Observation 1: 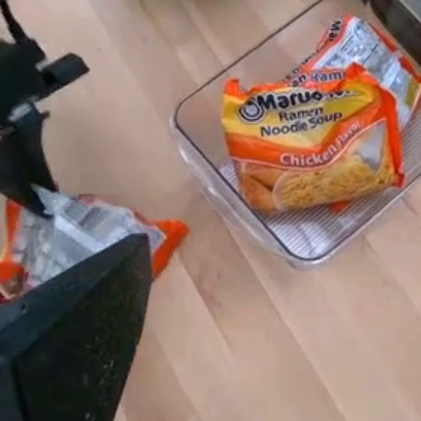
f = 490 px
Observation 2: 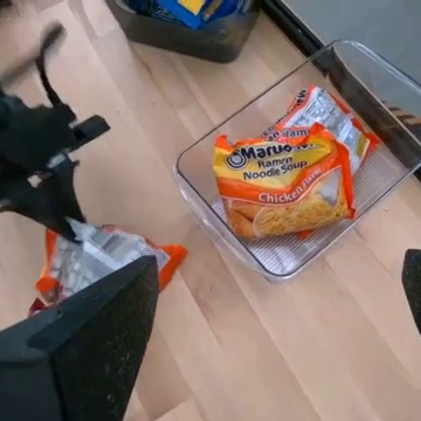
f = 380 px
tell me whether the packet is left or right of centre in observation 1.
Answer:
right
